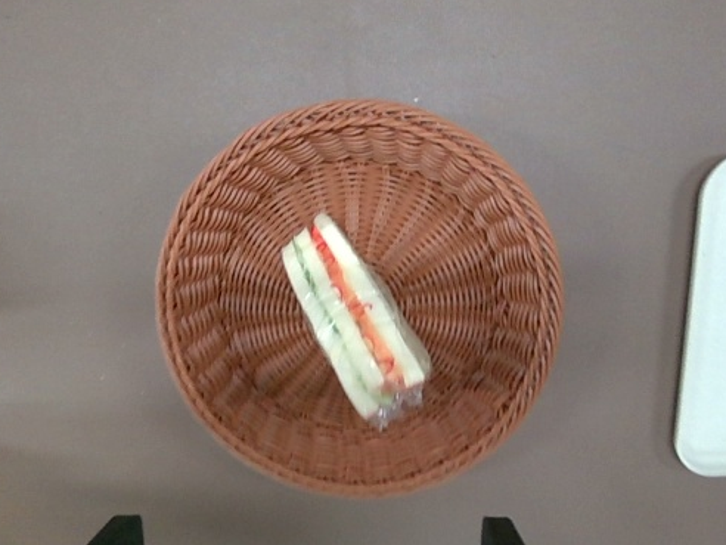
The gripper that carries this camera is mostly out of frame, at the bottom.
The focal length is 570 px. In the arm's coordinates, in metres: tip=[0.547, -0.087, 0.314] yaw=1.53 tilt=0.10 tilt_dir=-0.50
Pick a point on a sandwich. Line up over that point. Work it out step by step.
Sandwich: at (357, 325)
Spot straight below the gripper: (353, 340)
Error right in the image ≈ 0.003 m
Error up in the image ≈ 0.007 m
Image right, in the arm's axes = (cos(yaw), sin(yaw)) = (cos(1.53), sin(1.53)) = (0.041, 0.999)
Image up, in the arm's axes = (-sin(yaw), cos(yaw)) = (-0.999, 0.041)
Move = error right × image right + error up × image up = 0.003 × (0.041, 0.999) + 0.007 × (-0.999, 0.041) = (-0.007, 0.003) m
New position = tip + move = (0.547, -0.087) + (-0.007, 0.003) = (0.540, -0.084) m
Length of the move = √((-0.007)² + 0.003²) = 0.008 m
Lined up already (within 0.02 m)? 0.008 < 0.02, so yes
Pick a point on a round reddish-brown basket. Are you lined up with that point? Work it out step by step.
Round reddish-brown basket: at (223, 273)
Spot straight below the gripper: (353, 340)
Error right in the image ≈ -0.106 m
Error up in the image ≈ 0.030 m
Image right, in the arm's axes = (cos(yaw), sin(yaw)) = (cos(1.53), sin(1.53)) = (0.041, 0.999)
Image up, in the arm's axes = (-sin(yaw), cos(yaw)) = (-0.999, 0.041)
Move = error right × image right + error up × image up = -0.106 × (0.041, 0.999) + 0.030 × (-0.999, 0.041) = (-0.034, -0.105) m
New position = tip + move = (0.547, -0.087) + (-0.034, -0.105) = (0.513, -0.192) m
Length of the move = √((-0.034)² + (-0.105)²) = 0.110 m
Lined up (within 0.02 m)? 0.110 ≥ 0.02, so no
